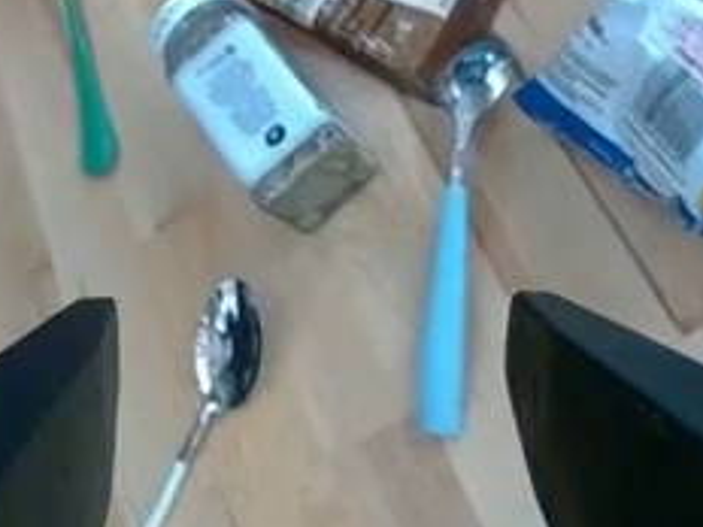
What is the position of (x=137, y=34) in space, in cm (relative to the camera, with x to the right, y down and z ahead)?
(-10.5, -11.2, 46.6)

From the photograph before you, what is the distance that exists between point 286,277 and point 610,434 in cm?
31.7

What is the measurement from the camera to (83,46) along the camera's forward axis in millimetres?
476

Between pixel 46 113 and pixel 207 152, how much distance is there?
10.4 centimetres

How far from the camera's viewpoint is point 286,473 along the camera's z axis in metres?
0.381

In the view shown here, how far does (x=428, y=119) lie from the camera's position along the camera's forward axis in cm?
39.3

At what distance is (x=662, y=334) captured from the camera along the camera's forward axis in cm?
34.0

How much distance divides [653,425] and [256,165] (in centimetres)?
29.8

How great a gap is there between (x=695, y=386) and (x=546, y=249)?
28.0 cm

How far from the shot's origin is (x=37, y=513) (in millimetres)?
76

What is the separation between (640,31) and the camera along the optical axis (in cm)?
31.2

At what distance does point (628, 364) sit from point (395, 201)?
0.993 ft

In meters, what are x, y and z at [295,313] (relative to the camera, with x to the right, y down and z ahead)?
(-0.023, 0.019, 0.396)

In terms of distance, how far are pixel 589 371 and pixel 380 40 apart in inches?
12.81

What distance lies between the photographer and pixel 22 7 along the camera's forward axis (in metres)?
0.505

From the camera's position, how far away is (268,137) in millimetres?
370

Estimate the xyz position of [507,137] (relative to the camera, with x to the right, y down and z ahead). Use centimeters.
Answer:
(5.8, -4.8, 37.8)

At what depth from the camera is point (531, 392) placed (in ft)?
0.338
